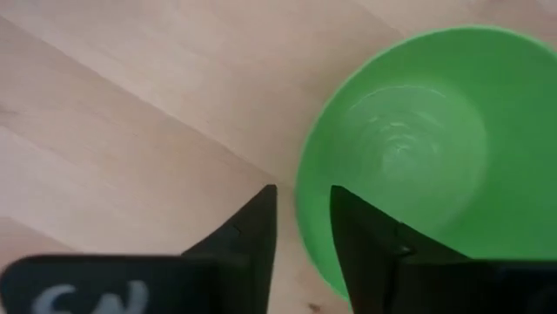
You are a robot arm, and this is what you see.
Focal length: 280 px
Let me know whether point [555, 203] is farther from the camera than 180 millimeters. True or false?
false
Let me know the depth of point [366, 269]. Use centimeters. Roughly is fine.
7 centimeters
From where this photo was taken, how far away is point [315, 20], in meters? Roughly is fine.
0.14 meters
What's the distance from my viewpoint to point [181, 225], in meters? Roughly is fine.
0.16 meters
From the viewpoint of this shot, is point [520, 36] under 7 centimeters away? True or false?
false
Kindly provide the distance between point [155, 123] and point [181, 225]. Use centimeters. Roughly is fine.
6 centimeters
